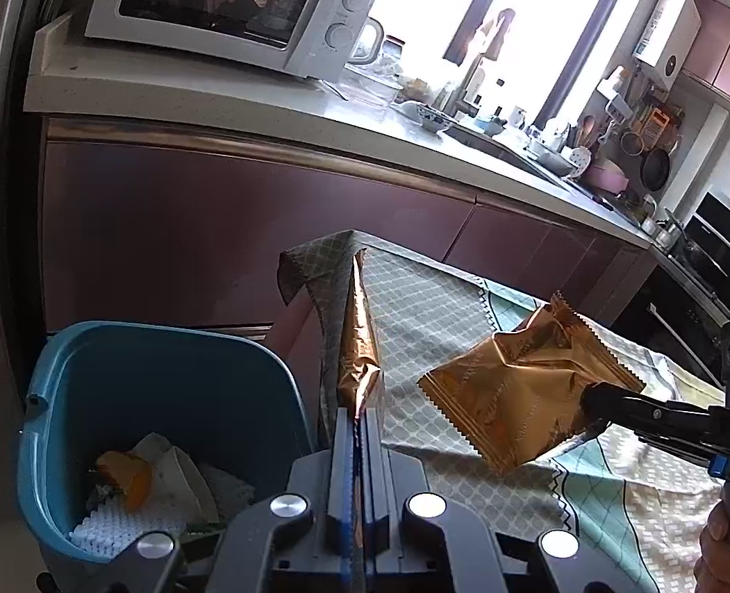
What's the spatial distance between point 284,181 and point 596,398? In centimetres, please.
Around 47.3 cm.
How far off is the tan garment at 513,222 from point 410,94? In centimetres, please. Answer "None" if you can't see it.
None
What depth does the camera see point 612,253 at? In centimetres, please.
The camera is 144.3 cm from point 612,253.
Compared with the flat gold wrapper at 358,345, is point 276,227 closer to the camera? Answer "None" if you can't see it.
no
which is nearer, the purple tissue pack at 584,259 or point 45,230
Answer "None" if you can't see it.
None
